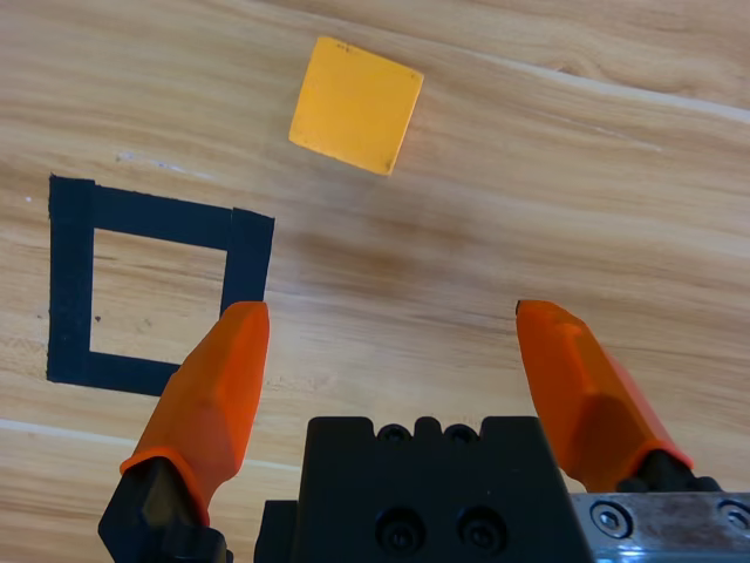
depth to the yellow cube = 16cm
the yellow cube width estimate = 4cm
